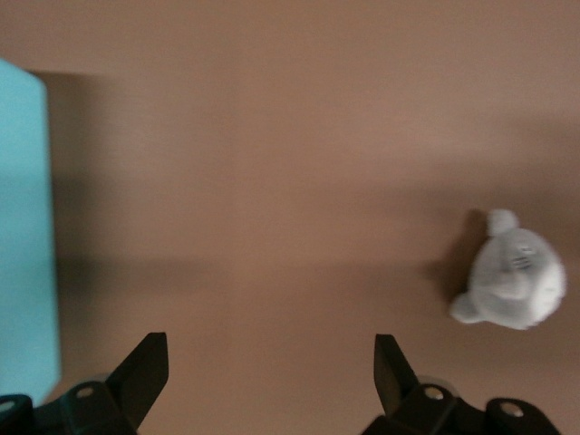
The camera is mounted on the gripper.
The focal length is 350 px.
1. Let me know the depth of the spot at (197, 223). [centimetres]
34.2
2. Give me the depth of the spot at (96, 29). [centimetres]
30.8
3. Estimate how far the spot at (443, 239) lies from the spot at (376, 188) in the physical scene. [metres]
0.091
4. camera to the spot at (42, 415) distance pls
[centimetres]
10.3
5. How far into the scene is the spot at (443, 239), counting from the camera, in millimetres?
365
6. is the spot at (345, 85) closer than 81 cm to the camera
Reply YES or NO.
YES
